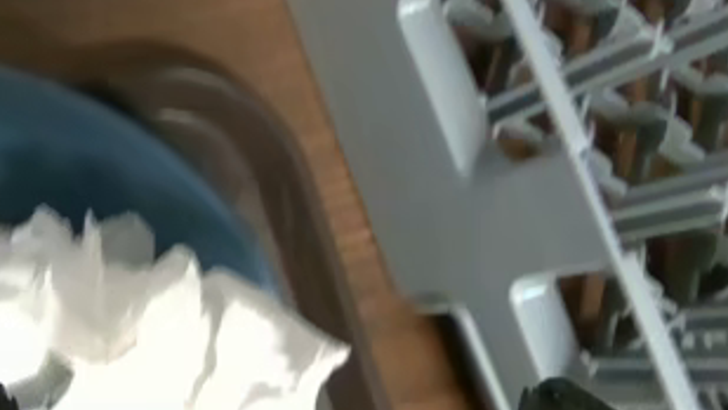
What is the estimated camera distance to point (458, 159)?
0.800 ft

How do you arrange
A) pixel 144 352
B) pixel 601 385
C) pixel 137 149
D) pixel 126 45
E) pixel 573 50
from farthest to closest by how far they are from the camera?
1. pixel 573 50
2. pixel 126 45
3. pixel 601 385
4. pixel 137 149
5. pixel 144 352

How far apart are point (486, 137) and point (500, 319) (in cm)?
5.7

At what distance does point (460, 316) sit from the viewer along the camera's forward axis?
10.38 inches

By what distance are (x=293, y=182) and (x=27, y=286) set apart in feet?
0.349

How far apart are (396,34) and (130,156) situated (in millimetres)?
95

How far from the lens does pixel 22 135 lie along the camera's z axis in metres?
0.201

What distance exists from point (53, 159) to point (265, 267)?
2.64 inches

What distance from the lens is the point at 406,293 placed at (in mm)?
285

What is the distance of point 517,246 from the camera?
0.236m

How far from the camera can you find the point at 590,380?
0.779ft

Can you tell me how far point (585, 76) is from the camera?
0.332 metres

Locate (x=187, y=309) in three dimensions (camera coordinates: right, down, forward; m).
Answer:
(-0.040, 0.023, 0.170)

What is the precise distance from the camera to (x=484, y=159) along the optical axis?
24.1 centimetres

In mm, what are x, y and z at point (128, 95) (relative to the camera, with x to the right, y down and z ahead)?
(-80, -37, 249)

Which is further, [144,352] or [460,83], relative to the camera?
[460,83]

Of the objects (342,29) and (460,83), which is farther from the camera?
(342,29)

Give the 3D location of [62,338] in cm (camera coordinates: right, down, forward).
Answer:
(-7.2, 3.2, 17.8)

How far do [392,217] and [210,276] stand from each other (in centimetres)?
11.0

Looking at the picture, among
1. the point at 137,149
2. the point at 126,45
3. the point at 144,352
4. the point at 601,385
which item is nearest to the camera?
the point at 144,352

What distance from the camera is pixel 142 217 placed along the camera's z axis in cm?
21.1

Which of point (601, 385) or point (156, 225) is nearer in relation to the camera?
point (156, 225)
